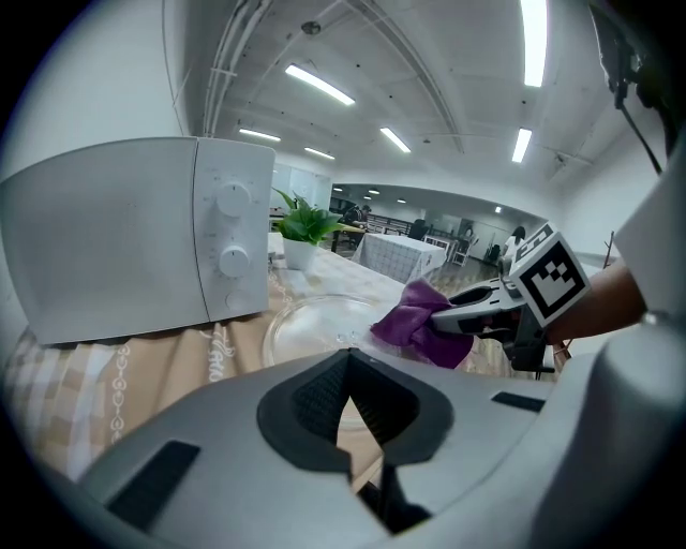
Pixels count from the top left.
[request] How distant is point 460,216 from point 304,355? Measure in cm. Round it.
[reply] 568 cm
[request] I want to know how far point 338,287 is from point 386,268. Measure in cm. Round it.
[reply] 113 cm
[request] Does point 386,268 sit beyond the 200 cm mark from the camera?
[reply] no
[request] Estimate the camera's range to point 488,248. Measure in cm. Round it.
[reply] 425 cm
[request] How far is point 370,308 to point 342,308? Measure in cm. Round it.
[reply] 6 cm
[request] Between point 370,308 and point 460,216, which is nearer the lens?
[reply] point 370,308
